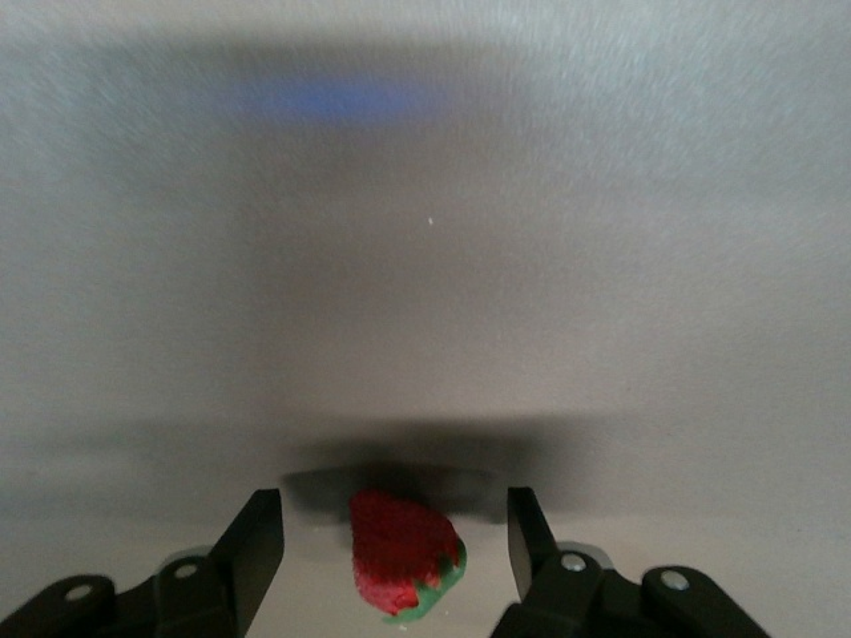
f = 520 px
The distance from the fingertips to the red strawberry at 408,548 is 1.0 in.
